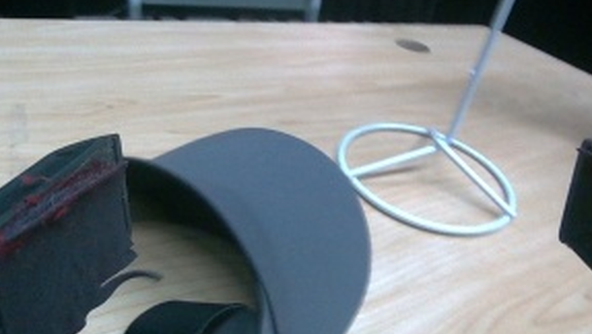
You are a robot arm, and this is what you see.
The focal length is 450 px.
**Question:** How much farther than the point at (232, 137) is the point at (139, 95) from the camera (cm)? Roughly is fine.
**Answer:** ~9 centimetres.

**Question:** What depth would a depth sensor at the camera report for the visor at pixel (279, 221) (cm)? Roughly is fine.
**Answer:** ~23 centimetres.

**Question:** Taking the point at (374, 95) as the reference, how far behind it is the point at (376, 62) in depth (cm)? Roughly is fine.
**Answer:** ~8 centimetres.

